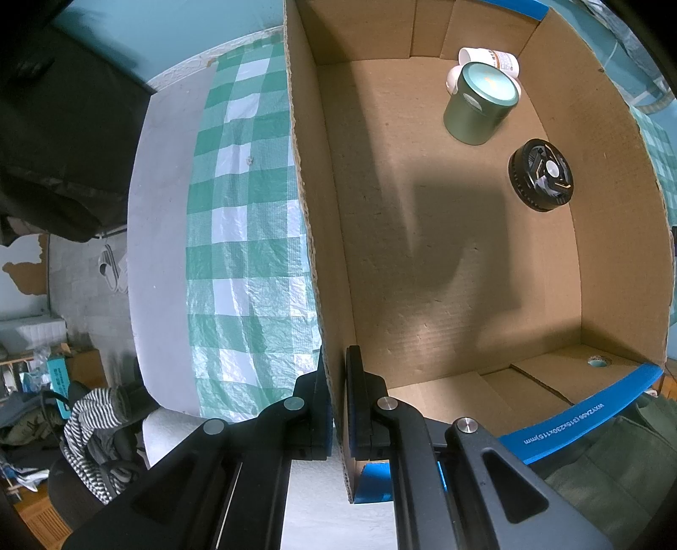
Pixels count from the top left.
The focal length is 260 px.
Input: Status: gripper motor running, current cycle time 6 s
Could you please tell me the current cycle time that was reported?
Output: 6 s
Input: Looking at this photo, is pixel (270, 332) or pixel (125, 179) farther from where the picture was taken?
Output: Pixel (125, 179), it's more distant.
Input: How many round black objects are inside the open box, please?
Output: Just one.
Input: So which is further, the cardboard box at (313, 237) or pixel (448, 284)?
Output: Pixel (448, 284) is further.
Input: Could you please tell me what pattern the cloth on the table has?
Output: The cloth has a green and white checked pattern.
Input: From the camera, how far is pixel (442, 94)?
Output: That's 0.173 meters.
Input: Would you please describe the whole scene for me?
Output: An open cardboard box sits on a table partly covered by a cloth, with a few small items inside, including a dark green cylinder with a pale top and a round black object. A dark two-fingered gripper reaches in from the bottom, straddling one wall of the box. The room around it has blue walls, with clothes and other clutter at the lower left.
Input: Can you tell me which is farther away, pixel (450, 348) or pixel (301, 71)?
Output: pixel (450, 348)
